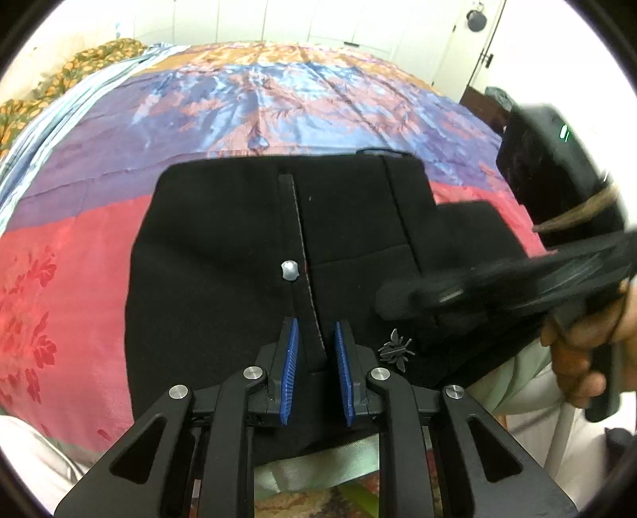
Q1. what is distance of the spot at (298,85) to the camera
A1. 44.9 centimetres

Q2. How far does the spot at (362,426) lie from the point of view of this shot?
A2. 6.6 centimetres

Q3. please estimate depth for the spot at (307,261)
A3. 14.6 centimetres

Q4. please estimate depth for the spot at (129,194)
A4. 20.7 centimetres

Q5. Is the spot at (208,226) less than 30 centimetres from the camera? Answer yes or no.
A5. Yes

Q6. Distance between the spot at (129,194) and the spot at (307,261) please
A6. 22.4 centimetres

